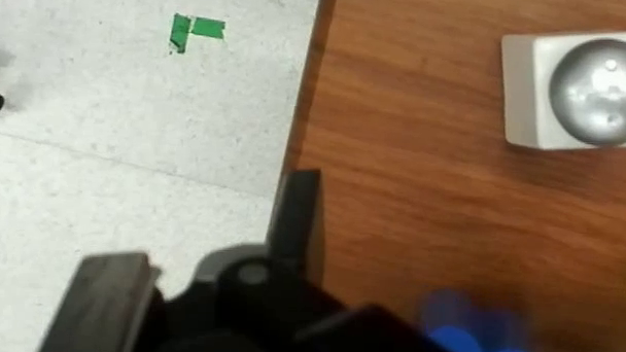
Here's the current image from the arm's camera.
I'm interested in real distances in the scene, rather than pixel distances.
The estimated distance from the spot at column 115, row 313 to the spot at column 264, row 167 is 0.942 meters.
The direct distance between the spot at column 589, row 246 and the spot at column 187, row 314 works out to 0.172 meters.
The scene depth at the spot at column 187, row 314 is 0.118 meters.
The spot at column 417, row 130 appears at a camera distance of 0.254 meters.
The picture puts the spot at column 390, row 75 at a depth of 0.254 meters.
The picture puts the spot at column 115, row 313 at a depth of 0.108 meters.
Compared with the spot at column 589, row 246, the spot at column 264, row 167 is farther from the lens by 0.800 meters.
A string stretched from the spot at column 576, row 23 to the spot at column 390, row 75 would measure 0.064 meters.
